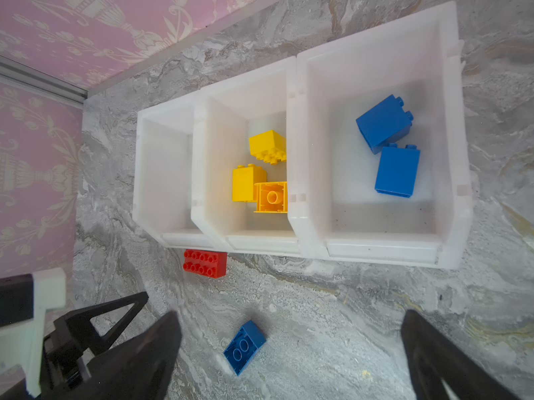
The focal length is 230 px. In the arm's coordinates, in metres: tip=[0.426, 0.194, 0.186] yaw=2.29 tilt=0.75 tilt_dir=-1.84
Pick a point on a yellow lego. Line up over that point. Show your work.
Yellow lego: pixel (268, 145)
Spot straight below the gripper: (357, 265)
Offset right in the image ≈ -0.080 m
Offset up in the image ≈ 0.122 m
Image right, in the arm's axes = (cos(yaw), sin(yaw)) = (cos(2.29), sin(2.29)) = (-0.659, 0.752)
Image up, in the arm's axes = (-sin(yaw), cos(yaw)) = (-0.752, -0.659)
Move = offset right × image right + offset up × image up = -0.080 × (-0.659, 0.752) + 0.122 × (-0.752, -0.659) = (-0.039, -0.141) m
Target = tip + move = (0.426, 0.194) + (-0.039, -0.141) = (0.387, 0.053) m
Length of the move = √((-0.039)² + (-0.141)²) = 0.146 m
Lined up before the move (within 0.02 m)? 0.146 ≥ 0.02, so no
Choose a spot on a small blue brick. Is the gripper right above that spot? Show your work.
Small blue brick: pixel (383, 124)
Spot straight below the gripper: (357, 265)
Offset right in the image ≈ 0.036 m
Offset up in the image ≈ 0.128 m
Image right, in the arm's axes = (cos(yaw), sin(yaw)) = (cos(2.29), sin(2.29)) = (-0.659, 0.752)
Image up, in the arm's axes = (-sin(yaw), cos(yaw)) = (-0.752, -0.659)
Move = offset right × image right + offset up × image up = 0.036 × (-0.659, 0.752) + 0.128 × (-0.752, -0.659) = (-0.120, -0.057) m
Target = tip + move = (0.426, 0.194) + (-0.120, -0.057) = (0.306, 0.137) m
Length of the move = √((-0.120)² + (-0.057)²) = 0.133 m
Lined up (within 0.02 m)? 0.133 ≥ 0.02, so no
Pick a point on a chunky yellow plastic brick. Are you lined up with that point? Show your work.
Chunky yellow plastic brick: pixel (270, 190)
Spot straight below the gripper: (357, 265)
Offset right in the image ≈ -0.085 m
Offset up in the image ≈ 0.077 m
Image right, in the arm's axes = (cos(yaw), sin(yaw)) = (cos(2.29), sin(2.29)) = (-0.659, 0.752)
Image up, in the arm's axes = (-sin(yaw), cos(yaw)) = (-0.752, -0.659)
Move = offset right × image right + offset up × image up = -0.085 × (-0.659, 0.752) + 0.077 × (-0.752, -0.659) = (-0.002, -0.115) m
Target = tip + move = (0.426, 0.194) + (-0.002, -0.115) = (0.424, 0.079) m
Length of the move = √((-0.002)² + (-0.115)²) = 0.115 m
Lined up (within 0.02 m)? 0.115 ≥ 0.02, so no
